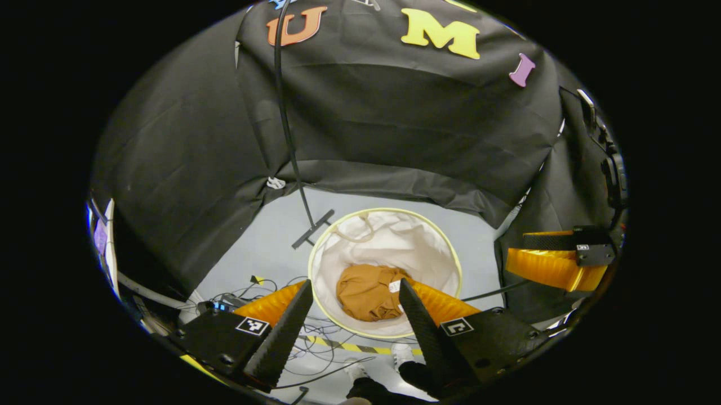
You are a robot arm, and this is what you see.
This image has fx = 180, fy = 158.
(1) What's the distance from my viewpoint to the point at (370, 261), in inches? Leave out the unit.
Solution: 24.2
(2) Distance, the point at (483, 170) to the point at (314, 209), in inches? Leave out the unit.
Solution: 40.3
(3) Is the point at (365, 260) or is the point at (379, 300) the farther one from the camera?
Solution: point at (365, 260)
